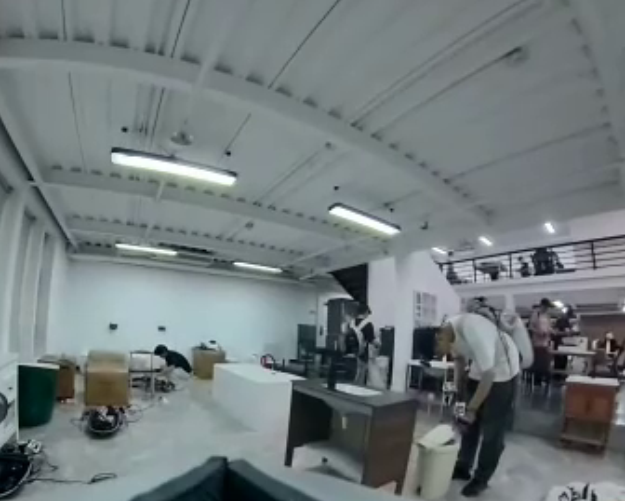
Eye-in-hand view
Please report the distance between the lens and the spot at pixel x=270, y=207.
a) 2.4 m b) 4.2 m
b)
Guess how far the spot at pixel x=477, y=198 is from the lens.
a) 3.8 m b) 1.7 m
a)
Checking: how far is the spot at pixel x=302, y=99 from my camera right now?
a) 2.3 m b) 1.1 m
a)
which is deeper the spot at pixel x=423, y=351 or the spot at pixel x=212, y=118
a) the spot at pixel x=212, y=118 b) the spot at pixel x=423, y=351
b)
